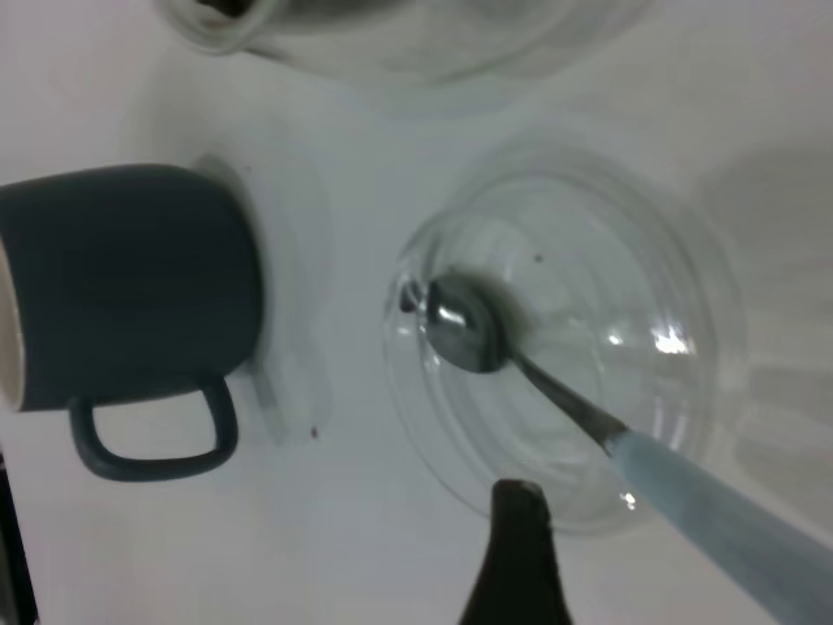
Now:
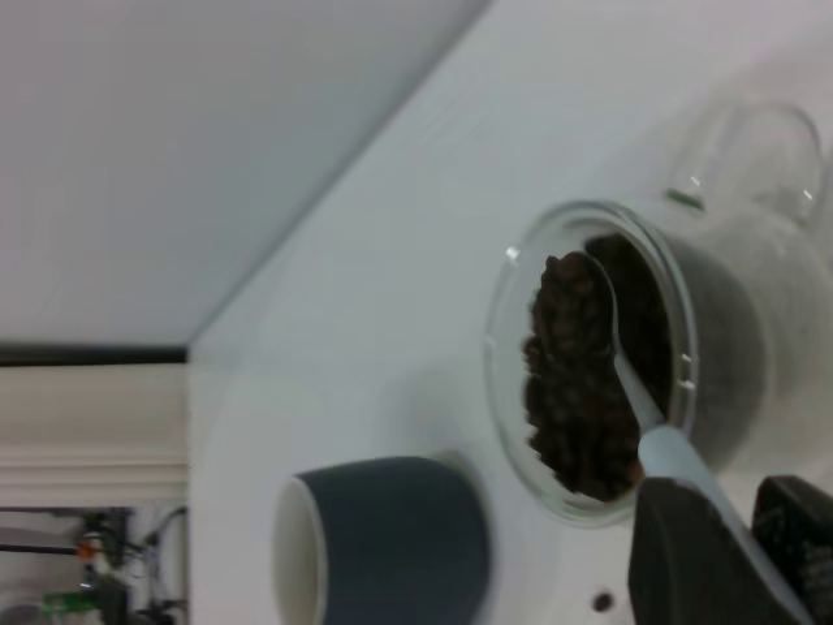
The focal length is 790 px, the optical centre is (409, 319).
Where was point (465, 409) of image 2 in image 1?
[213, 99]
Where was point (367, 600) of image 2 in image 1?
[97, 332]
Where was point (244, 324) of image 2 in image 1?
out of view
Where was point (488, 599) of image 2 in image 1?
[270, 322]
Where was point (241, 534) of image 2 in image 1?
hidden
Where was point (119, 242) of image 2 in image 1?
out of view
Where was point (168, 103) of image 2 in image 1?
out of view
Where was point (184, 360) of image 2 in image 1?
out of view
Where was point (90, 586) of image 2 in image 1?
out of view
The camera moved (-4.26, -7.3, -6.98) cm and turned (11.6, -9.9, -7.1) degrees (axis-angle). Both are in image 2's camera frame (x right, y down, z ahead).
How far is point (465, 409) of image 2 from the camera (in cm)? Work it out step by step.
In image 1: (213, 99)
Lens distortion: small
Without the rotation = (213, 99) rotated by (-11.6, 9.9, 7.1) degrees = (375, 255)
Shift in y = 255 − 409 = -154 px
Pixels from centre = 255 − 319 = -64 px
Depth = (focal length × move down − pixels from centre × move ahead) / shift = (790 × (-7.3) − (-64) × (-6.98)) / (-154) = (-5767 − 446.72) / (-154) = -6213.72 / (-154) = 40.3 cm
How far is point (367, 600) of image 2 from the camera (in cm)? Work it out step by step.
In image 1: (97, 332)
Lens distortion: small
Without the rotation = (97, 332) rotated by (-11.6, 9.9, 7.1) degrees = (233, 460)
Shift in y = 460 − 600 = -140 px
Pixels from centre = 460 − 319 = 141 px
Depth = (focal length × move down − pixels from centre × move ahead) / shift = (790 × (-7.3) − 141 × (-6.98)) / (-140) = (-5767 − (-984.18)) / (-140) = -4782.82 / (-140) = 34.2 cm
